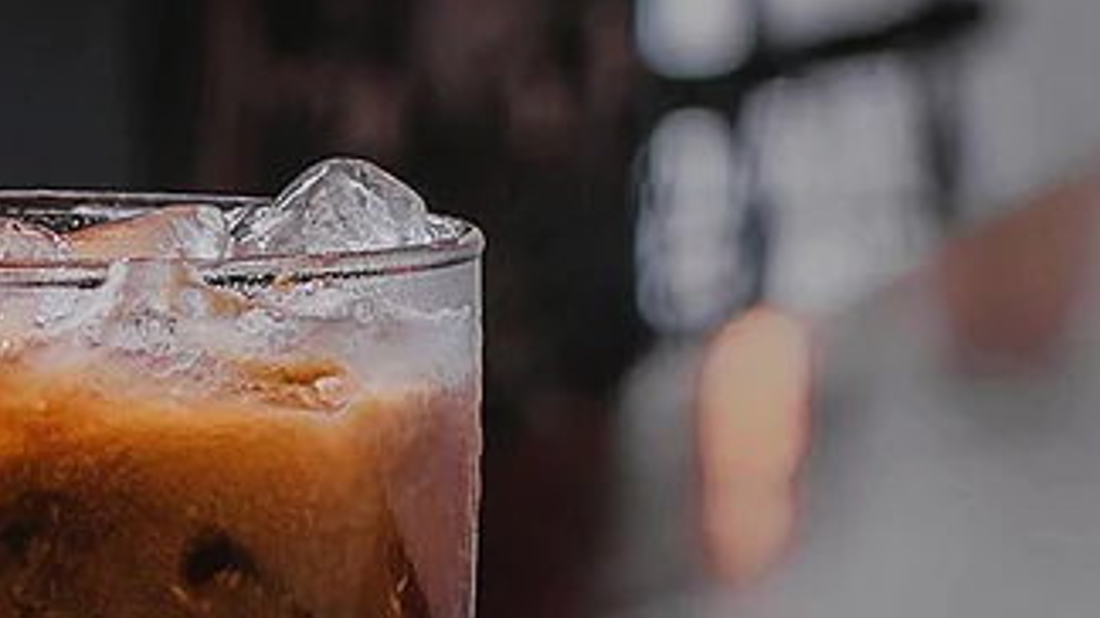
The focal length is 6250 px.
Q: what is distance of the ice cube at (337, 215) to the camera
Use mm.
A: around 470 millimeters
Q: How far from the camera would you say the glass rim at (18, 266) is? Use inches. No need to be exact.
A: around 17 inches
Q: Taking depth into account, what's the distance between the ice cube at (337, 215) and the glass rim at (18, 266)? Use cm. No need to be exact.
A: around 4 centimeters
